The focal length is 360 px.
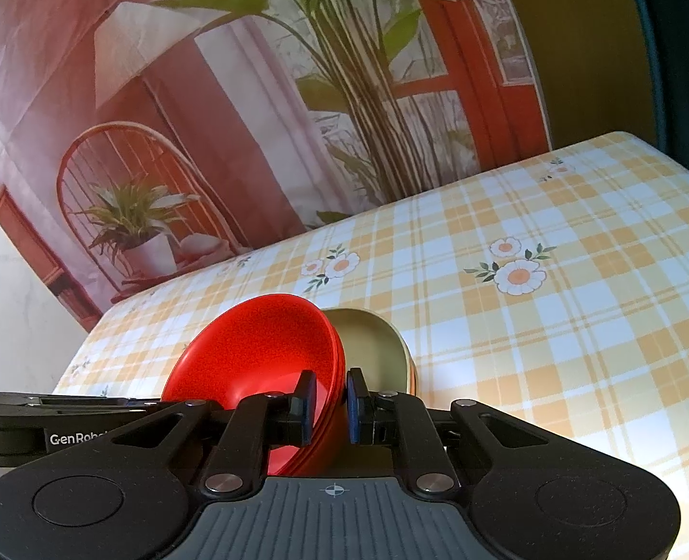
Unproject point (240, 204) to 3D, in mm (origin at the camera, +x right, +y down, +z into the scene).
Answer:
(-166, -121, 553)

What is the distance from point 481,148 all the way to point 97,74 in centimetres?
59.0

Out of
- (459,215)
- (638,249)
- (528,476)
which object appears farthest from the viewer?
(459,215)

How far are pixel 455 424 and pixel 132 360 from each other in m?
0.444

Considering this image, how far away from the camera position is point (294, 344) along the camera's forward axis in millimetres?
192

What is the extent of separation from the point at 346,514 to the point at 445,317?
210 millimetres

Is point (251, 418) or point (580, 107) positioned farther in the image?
point (580, 107)

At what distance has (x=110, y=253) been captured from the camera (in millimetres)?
658

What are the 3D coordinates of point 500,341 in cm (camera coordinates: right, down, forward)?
(9.8, 3.8, 20.9)

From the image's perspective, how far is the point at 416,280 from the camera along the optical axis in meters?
0.291

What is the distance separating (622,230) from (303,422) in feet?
0.914

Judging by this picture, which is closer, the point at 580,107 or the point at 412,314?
the point at 412,314

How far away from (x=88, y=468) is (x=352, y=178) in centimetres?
48.4

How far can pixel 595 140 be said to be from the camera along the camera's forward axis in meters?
0.341

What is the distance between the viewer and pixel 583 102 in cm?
35.9

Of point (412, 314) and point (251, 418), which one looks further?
point (412, 314)

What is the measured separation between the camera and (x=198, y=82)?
417 mm

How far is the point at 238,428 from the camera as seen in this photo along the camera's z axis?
7.4 cm

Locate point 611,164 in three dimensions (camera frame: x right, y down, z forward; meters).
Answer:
(0.283, -0.125, 0.288)

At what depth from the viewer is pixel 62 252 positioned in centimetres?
68.3

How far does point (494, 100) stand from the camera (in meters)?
0.379

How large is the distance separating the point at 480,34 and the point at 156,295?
1.985ft

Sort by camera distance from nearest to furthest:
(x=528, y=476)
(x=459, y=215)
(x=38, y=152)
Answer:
(x=528, y=476), (x=459, y=215), (x=38, y=152)
